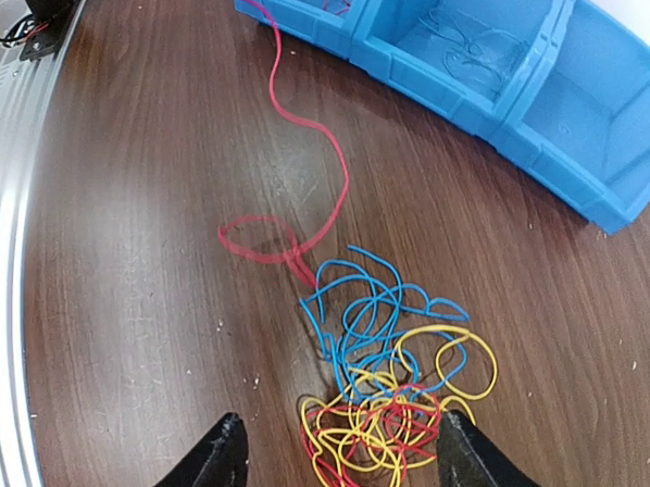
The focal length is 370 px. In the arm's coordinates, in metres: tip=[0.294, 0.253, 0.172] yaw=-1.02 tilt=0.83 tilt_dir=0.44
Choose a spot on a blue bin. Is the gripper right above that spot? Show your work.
Blue bin: at (588, 128)
Spot straight below the gripper: (315, 407)
Gap right in the image ~ 0.324 m
Gap up in the image ~ 0.274 m
Image right, in the arm's axes = (cos(yaw), sin(yaw)) = (cos(-1.02), sin(-1.02)) = (0.523, -0.852)
Image up, in the arm's axes = (-sin(yaw), cos(yaw)) = (0.852, 0.523)
Move = gap right * image right + gap up * image up = 0.324 * (0.523, -0.852) + 0.274 * (0.852, 0.523) = (0.403, -0.133) m
Target = tip + move = (0.294, 0.253) + (0.403, -0.133) = (0.697, 0.120) m
Distance to move = sqrt(0.403**2 + (-0.133)**2) = 0.424 m
Lined up (within 0.02 m)? 0.424 >= 0.02, so no
